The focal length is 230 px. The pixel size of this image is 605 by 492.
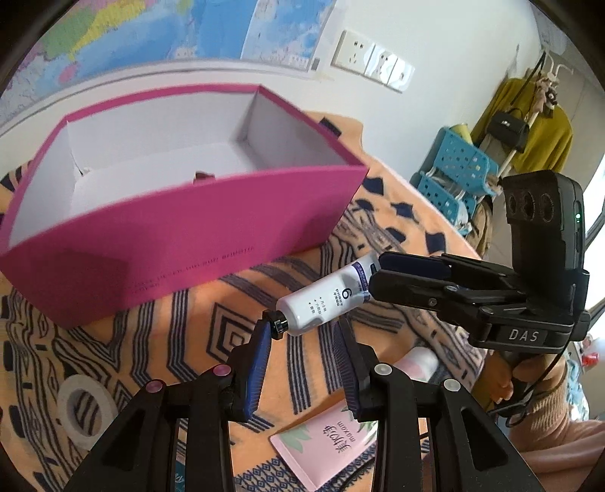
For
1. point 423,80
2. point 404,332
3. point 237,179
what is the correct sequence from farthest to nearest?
point 423,80 → point 404,332 → point 237,179

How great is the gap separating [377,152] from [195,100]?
512 millimetres

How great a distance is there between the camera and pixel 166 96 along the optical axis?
0.199 meters

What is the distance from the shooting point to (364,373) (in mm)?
75

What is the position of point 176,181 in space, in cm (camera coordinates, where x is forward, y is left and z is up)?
(24.4, 15.6, 10.3)

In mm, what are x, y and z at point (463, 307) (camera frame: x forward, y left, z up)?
(97, -81, -22)

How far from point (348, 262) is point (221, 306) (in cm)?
13.9

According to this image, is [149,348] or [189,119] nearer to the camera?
[149,348]

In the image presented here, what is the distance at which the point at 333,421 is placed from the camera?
0.132 metres

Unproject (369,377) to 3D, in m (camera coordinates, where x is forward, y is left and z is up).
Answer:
(0.073, -0.024, -0.040)

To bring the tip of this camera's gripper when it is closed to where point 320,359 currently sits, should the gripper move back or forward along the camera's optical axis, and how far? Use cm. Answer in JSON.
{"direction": "forward", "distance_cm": 4.3}

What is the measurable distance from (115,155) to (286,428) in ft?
1.217

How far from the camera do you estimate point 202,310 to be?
17.0 centimetres

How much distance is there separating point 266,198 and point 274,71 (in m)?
0.310

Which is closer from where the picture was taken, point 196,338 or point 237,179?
point 237,179

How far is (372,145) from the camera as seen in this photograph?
552 mm

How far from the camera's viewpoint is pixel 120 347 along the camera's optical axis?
12.7 centimetres

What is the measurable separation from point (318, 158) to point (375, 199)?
156 mm

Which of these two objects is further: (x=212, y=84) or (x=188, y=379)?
(x=212, y=84)

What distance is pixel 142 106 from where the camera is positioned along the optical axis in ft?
0.623

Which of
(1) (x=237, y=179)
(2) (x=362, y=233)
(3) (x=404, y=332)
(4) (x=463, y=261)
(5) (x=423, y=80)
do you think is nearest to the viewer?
(1) (x=237, y=179)

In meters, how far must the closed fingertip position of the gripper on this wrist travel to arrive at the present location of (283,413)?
0.071

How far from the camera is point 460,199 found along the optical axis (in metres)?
0.698

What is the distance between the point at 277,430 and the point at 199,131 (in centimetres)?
36.4

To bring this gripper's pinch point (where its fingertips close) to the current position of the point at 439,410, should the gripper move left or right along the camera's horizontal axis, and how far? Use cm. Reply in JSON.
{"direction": "right", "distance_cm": 4.6}

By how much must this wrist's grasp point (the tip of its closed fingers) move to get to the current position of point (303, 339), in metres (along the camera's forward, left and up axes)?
(0.051, -0.001, -0.026)

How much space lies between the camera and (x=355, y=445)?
12.1 cm
